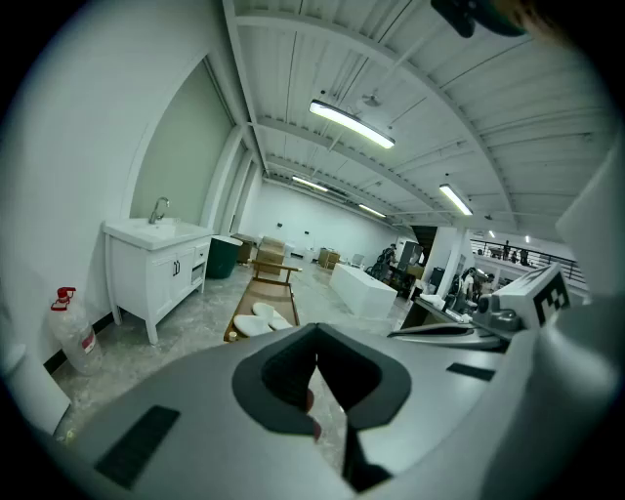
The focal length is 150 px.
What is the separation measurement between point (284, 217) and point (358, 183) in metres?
2.596

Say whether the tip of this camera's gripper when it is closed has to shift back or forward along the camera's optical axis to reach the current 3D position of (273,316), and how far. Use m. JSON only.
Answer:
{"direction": "forward", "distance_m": 0.514}

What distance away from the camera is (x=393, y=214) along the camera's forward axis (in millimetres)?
4709

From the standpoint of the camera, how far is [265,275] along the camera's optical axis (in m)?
2.924

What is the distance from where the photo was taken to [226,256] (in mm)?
1996

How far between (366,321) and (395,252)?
370.3 centimetres

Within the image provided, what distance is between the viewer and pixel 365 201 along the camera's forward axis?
474.6cm

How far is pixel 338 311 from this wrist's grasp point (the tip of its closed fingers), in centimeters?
245.7

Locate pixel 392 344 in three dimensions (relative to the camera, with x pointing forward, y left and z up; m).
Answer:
(0.067, -0.044, -0.051)

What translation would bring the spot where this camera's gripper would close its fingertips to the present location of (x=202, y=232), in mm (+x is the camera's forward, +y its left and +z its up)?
(1167, 1105, 234)

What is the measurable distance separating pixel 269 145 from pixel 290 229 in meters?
2.643

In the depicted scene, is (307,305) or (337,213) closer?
(307,305)

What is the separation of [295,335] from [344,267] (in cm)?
334.9

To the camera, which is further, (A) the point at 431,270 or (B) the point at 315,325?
(A) the point at 431,270

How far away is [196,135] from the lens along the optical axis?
4.014 feet

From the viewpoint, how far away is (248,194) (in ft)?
12.770

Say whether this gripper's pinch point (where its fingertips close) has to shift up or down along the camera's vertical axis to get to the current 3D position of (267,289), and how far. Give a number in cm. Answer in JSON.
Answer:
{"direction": "down", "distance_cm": 20.1}

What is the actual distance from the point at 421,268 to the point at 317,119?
4.954 metres

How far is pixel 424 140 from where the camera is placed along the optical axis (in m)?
1.491

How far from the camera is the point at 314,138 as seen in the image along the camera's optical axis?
2359 mm

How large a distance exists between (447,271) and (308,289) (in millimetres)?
3575

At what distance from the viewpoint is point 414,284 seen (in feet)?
12.462

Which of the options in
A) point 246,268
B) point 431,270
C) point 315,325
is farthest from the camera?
point 431,270

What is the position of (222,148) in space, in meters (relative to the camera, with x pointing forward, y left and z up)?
(1.971, 1.519, 1.728)

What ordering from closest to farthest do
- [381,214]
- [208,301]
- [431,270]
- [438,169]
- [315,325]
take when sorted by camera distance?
[315,325] → [208,301] → [438,169] → [431,270] → [381,214]

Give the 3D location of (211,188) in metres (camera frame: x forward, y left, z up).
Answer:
(2.106, 1.702, 1.050)

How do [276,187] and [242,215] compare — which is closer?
[242,215]
